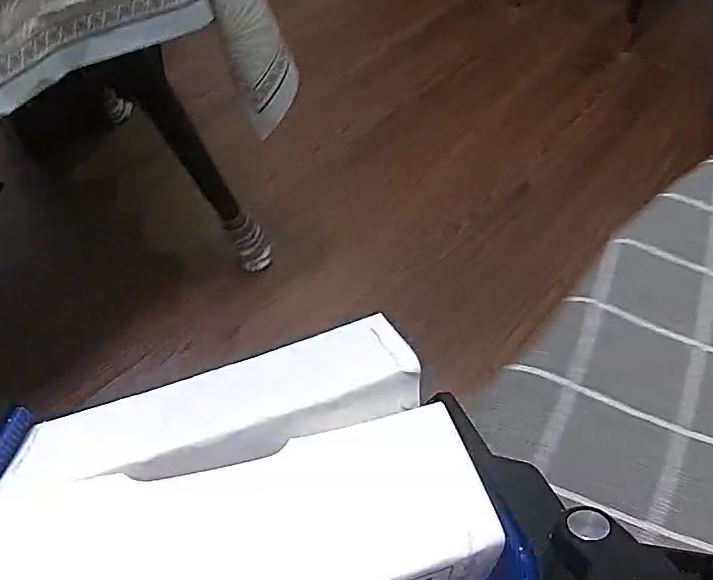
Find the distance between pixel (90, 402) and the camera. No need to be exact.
0.78 m
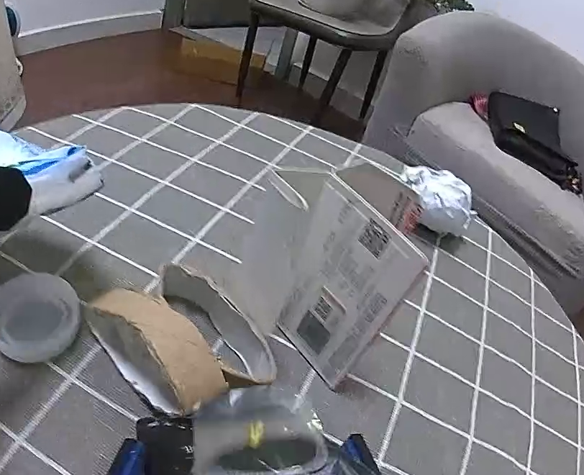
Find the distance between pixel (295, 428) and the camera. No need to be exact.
0.11 m
